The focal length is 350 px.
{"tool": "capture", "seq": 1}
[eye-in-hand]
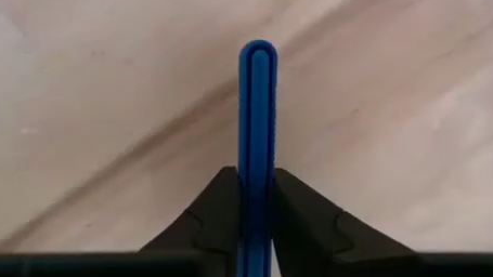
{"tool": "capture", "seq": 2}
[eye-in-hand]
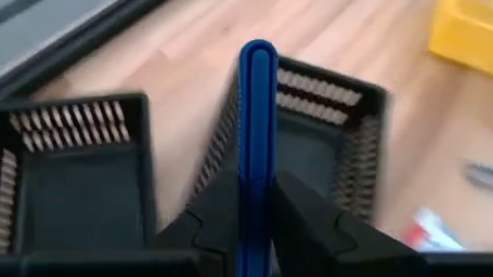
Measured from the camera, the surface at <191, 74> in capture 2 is 30.1 cm away.
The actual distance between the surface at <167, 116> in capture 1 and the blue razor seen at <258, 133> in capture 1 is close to 3.3 cm.
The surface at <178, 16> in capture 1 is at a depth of 10.5 cm.
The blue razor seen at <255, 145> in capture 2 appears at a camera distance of 9.4 cm.
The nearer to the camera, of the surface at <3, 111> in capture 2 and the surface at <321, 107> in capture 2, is the surface at <3, 111> in capture 2.
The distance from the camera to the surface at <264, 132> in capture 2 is 9.4 cm.
